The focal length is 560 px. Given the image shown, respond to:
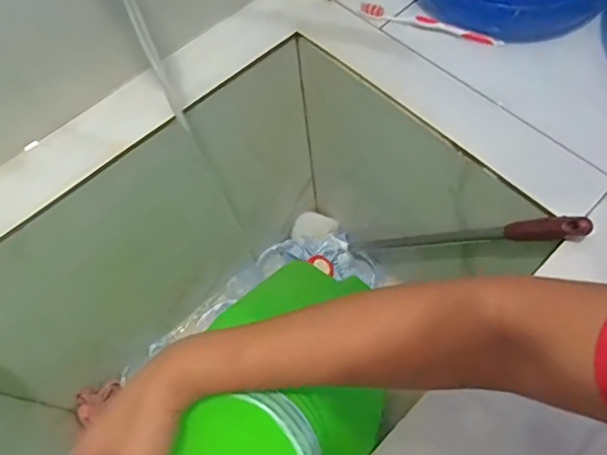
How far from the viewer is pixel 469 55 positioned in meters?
0.649

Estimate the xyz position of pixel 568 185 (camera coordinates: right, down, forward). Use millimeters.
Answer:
(274, -44, 563)

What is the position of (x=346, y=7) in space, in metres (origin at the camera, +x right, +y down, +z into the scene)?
(0.056, -0.279, 0.683)

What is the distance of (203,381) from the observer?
0.354 meters

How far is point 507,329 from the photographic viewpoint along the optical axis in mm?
303

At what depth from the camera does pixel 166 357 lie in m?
0.371

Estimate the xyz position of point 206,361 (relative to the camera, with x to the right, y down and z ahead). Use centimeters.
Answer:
(-5.9, 8.2, 35.4)

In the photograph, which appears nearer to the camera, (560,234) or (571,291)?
(571,291)

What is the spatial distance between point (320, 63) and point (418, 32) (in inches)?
5.01

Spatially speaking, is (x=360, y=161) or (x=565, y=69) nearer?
(x=565, y=69)

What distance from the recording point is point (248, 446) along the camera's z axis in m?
0.404

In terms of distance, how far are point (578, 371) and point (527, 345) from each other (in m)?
0.026

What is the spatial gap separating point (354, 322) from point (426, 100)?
1.187 ft

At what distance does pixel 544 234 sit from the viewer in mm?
538

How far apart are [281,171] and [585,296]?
0.655m

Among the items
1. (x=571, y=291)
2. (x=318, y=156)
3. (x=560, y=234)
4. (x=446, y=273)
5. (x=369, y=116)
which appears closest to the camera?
(x=571, y=291)

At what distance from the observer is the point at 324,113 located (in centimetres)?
79.1

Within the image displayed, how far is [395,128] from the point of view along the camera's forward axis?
0.662 metres

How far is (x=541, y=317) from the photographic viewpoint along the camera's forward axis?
0.296 meters

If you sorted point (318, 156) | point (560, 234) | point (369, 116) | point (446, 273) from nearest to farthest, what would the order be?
point (560, 234), point (369, 116), point (446, 273), point (318, 156)

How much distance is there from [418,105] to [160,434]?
16.69 inches

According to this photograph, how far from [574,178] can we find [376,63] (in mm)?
255

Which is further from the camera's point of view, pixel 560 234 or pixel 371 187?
pixel 371 187
